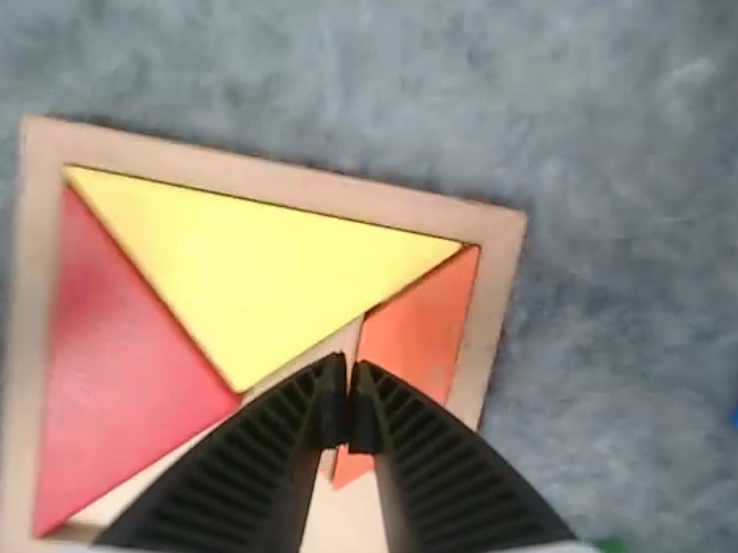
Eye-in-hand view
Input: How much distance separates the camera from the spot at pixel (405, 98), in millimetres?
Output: Around 150 mm
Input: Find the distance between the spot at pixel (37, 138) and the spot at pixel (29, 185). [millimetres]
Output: Around 11 mm
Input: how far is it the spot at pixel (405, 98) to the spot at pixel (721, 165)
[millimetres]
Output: Around 83 mm
